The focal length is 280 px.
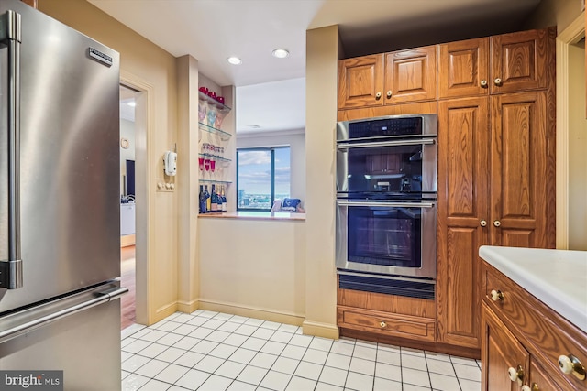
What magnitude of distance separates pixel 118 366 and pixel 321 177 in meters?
1.71

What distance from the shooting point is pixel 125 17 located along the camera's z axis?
209cm

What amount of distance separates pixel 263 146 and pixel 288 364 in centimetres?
659

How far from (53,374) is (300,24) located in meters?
2.49

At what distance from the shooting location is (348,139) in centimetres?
213

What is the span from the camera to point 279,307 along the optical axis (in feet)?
8.32

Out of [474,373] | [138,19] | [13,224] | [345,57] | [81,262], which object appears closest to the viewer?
[13,224]

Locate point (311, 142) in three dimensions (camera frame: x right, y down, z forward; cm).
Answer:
(15, -44, 231)

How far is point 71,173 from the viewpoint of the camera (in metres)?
1.06

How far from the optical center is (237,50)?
2584mm

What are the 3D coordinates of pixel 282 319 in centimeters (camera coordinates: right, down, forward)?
(-10, 112, 251)

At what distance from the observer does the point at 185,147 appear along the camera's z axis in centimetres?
272

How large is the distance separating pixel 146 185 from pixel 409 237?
2192 millimetres

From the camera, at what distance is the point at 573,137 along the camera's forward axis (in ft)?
5.53

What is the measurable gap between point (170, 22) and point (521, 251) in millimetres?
2669

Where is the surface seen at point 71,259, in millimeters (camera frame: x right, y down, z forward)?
(-854, 247, 1072)

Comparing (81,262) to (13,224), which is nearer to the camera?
(13,224)

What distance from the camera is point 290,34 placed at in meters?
2.32

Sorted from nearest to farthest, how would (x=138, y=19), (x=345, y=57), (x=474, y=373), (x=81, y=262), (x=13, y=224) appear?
(x=13, y=224)
(x=81, y=262)
(x=474, y=373)
(x=138, y=19)
(x=345, y=57)

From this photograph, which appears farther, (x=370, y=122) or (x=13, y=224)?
(x=370, y=122)

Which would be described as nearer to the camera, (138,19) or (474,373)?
(474,373)

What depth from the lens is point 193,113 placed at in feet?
9.09

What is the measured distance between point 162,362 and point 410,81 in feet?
8.67
